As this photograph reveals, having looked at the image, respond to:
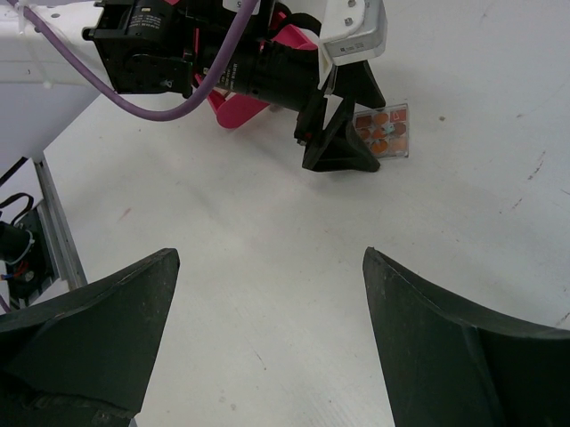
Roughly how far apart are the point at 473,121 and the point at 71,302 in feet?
1.32

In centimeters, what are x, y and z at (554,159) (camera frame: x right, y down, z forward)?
(24.9, -5.5, 31.8)

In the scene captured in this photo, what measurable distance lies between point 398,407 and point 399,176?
1.004 feet

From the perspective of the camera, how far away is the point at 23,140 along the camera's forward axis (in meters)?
0.80

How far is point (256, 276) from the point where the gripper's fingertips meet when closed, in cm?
25.9

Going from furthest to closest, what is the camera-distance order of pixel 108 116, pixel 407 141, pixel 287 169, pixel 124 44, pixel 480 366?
pixel 108 116 > pixel 287 169 > pixel 407 141 > pixel 124 44 > pixel 480 366

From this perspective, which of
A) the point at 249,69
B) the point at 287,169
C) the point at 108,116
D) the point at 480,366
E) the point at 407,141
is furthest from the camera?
the point at 108,116

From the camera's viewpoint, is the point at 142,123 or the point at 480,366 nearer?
the point at 480,366

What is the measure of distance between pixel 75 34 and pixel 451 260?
377 millimetres

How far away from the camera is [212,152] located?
0.54 m

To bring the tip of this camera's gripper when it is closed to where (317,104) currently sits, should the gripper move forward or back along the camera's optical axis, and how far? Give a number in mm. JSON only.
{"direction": "forward", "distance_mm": 173}

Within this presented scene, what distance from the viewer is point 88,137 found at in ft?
2.44

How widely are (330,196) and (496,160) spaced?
0.17 m

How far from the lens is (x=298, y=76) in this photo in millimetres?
317

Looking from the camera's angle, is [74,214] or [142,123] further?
[142,123]

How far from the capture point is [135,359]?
10.9 centimetres

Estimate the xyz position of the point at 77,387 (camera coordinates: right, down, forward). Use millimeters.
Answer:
(-47, 39, 79)

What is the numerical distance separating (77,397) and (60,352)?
1.4 cm

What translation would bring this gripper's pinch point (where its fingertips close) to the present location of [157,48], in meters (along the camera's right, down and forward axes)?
(-0.097, -0.154, 0.129)

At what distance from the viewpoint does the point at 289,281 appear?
1.248ft

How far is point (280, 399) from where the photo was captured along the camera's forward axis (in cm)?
32.8

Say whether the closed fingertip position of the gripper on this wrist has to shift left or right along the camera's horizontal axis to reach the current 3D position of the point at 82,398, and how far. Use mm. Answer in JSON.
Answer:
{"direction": "left", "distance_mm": 41}

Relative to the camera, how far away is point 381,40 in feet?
0.86

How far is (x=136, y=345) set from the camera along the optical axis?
4.31 inches

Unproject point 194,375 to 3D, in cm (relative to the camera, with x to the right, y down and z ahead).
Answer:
(-9.9, 17.2, 37.8)

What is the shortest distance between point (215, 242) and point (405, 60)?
1.125ft

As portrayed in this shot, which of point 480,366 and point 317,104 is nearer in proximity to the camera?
point 480,366
